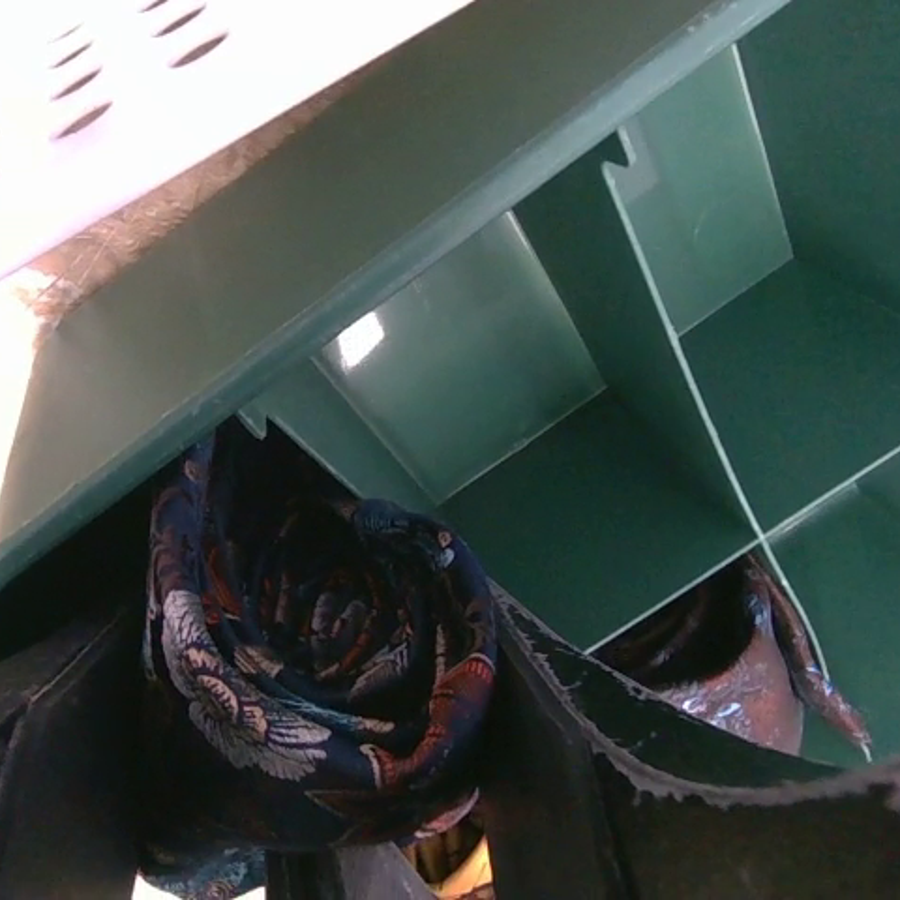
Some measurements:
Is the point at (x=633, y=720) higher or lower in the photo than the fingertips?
In the photo, the point at (x=633, y=720) appears lower than the fingertips.
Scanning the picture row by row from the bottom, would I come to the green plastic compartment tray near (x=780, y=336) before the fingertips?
No.
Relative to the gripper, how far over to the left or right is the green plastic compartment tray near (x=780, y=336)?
My estimate is 112 millimeters right.
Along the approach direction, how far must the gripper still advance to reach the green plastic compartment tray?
Approximately 74 millimeters.
